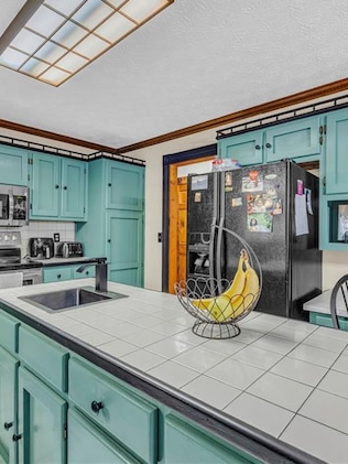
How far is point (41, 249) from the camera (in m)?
3.59
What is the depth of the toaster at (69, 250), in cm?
384.4
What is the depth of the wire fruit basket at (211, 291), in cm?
105.7
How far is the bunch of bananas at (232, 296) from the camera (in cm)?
104.7
